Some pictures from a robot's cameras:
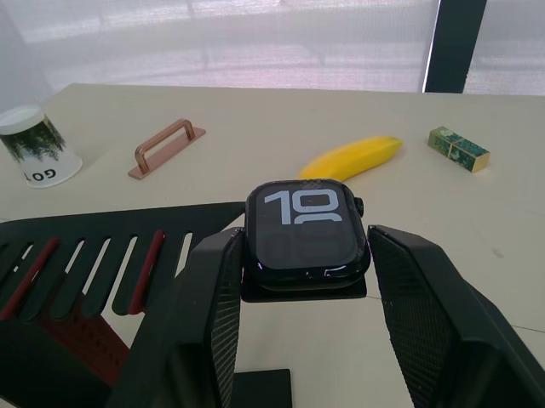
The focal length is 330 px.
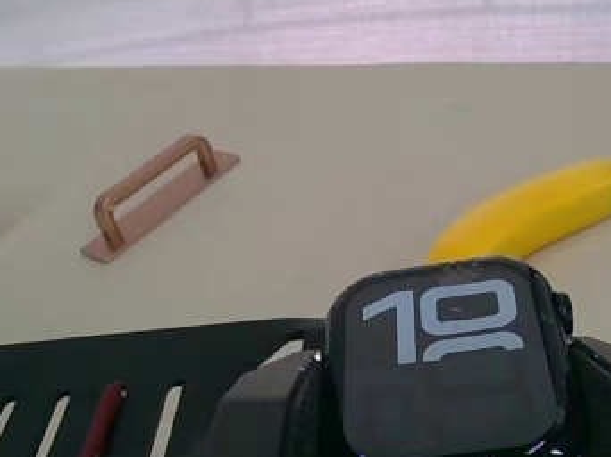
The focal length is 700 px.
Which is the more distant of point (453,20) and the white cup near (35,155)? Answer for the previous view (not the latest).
point (453,20)
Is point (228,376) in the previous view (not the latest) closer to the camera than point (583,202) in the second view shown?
yes
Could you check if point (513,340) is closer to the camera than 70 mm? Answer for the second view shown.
no
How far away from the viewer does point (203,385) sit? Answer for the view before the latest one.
approx. 61 mm
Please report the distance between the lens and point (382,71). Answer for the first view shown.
approx. 667 mm
